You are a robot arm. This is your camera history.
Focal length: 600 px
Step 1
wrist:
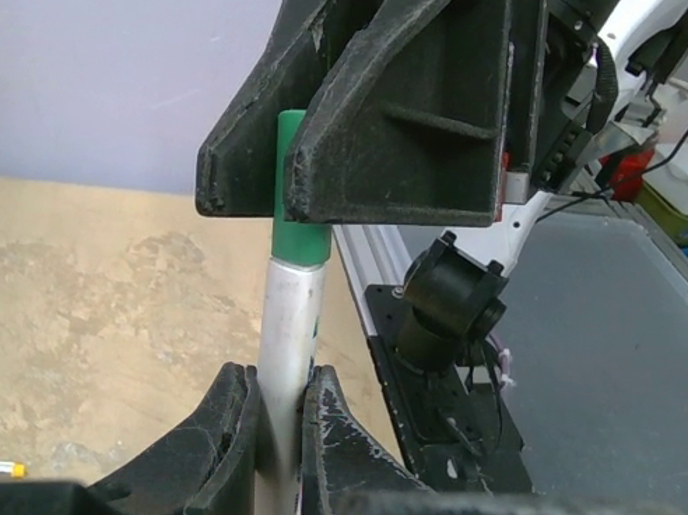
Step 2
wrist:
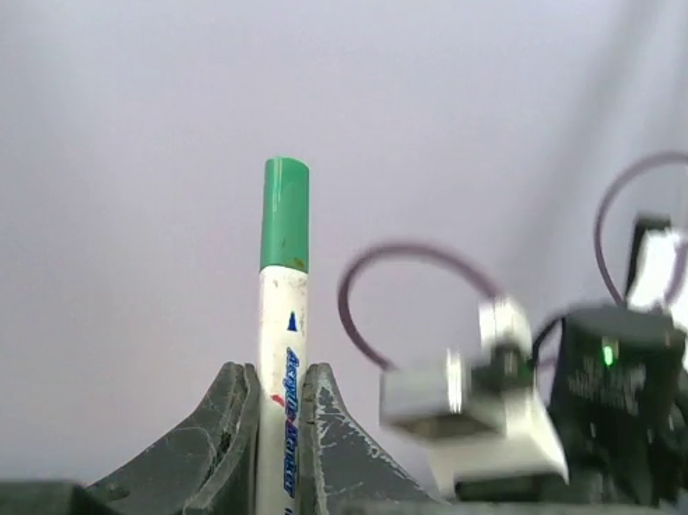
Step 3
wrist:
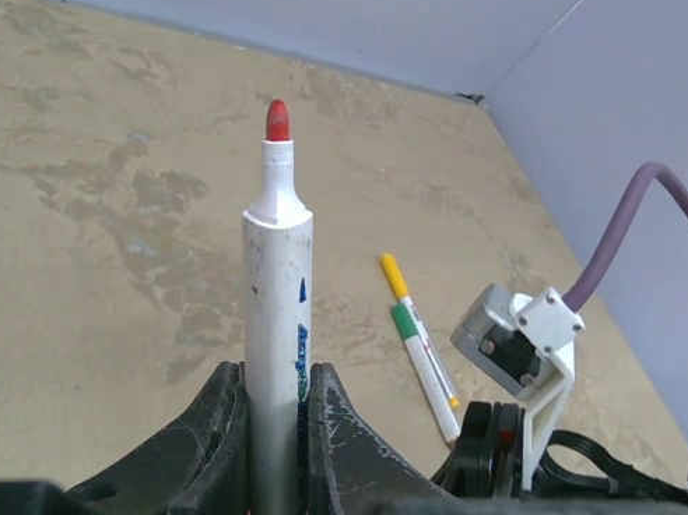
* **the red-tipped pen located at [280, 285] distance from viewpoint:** 10.5 centimetres.
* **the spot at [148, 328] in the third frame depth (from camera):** 36.4 centimetres.
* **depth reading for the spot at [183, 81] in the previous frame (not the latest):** 67.6 centimetres.
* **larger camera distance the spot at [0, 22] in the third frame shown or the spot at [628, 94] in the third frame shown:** The spot at [628, 94] in the third frame shown.
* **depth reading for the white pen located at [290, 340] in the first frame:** 12.6 centimetres.
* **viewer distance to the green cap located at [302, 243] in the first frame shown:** 12.0 centimetres.
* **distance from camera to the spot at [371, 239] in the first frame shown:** 76.0 centimetres.
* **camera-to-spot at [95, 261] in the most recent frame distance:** 36.9 centimetres.
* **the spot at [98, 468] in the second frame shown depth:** 79.3 centimetres.
